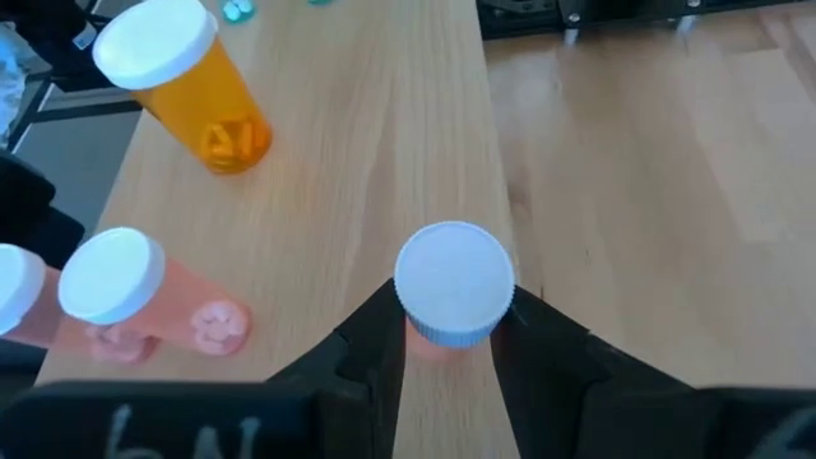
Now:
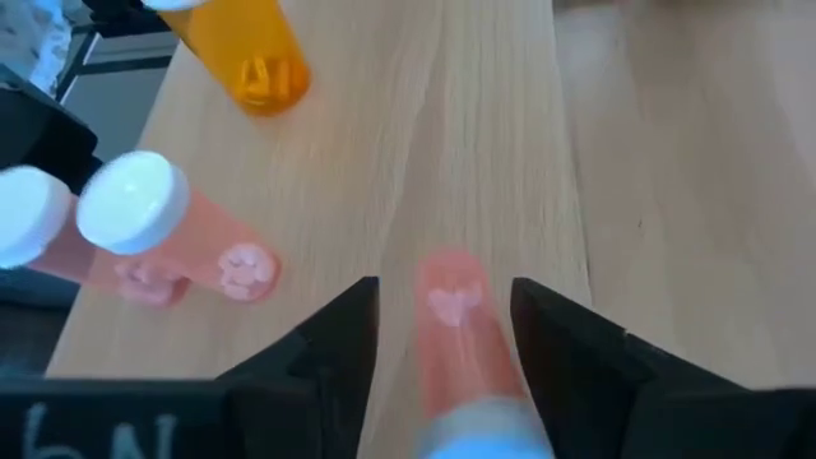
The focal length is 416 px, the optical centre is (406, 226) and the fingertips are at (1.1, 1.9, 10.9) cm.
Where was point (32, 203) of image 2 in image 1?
[8, 278]
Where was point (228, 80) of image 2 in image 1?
[193, 144]
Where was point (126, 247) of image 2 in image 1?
[107, 318]
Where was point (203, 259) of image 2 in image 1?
[175, 319]
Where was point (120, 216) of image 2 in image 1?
[101, 289]
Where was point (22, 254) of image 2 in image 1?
[2, 326]
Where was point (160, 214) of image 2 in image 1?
[139, 286]
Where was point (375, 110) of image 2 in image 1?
[332, 165]
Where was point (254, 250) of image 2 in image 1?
[226, 307]
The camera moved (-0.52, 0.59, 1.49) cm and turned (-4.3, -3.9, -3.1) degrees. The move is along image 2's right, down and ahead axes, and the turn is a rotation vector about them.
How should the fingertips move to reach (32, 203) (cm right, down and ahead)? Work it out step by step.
Same point in image 1: (8, 278)
Lens distortion: small
Corrected for the turn = (8, 278) rotated by (4.3, 3.9, 3.1) degrees = (59, 225)
Shift in x = 59 - 32 = 27 px
Pixels from centre = 59 - 406 = -347 px
Depth = (focal length · move right - pixels from centre · move ahead) / shift = (416 · (-0.52) - (-347) · 1.49) / 27 = (-216.32 - (-517.03)) / 27 = 300.71 / 27 = 11.1 cm
Right of the camera = (x - centre x) · depth / focal length = (32 - 406) · 11.1 / 416 = -10.0 cm
Down from the camera = (y - centre y) · depth / focal length = (203 - 226) · 11.1 / 416 = -0.6 cm
From the fingertips = (right, down, depth) - fingertips = (-10.0, -0.6, 11.1) - (1.1, 1.9, 10.9) = (-11.1, -2.5, 0.2) cm
Between the fingers? no
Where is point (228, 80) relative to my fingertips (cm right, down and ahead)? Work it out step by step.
Same point in image 1: (193, 144)
Lens distortion: small
Corrected for the turn = (193, 144) rotated by (4.3, 3.9, 3.1) degrees = (230, 104)
Shift in y = 104 - 80 = 24 px
Pixels from centre = 104 - 226 = -122 px
Depth = (focal length · move down - pixels from centre · move ahead) / shift = (416 · 0.59 - (-122) · 1.49) / 24 = (245.44 - (-181.78)) / 24 = 427.22 / 24 = 17.8 cm
Right of the camera = (x - centre x) · depth / focal length = (228 - 406) · 17.8 / 416 = -7.6 cm
Down from the camera = (y - centre y) · depth / focal length = (80 - 226) · 17.8 / 416 = -6.2 cm
From the fingertips = (right, down, depth) - fingertips = (-7.6, -6.2, 17.8) - (1.1, 1.9, 10.9) = (-8.7, -8.1, 6.9) cm
Between the fingers? no
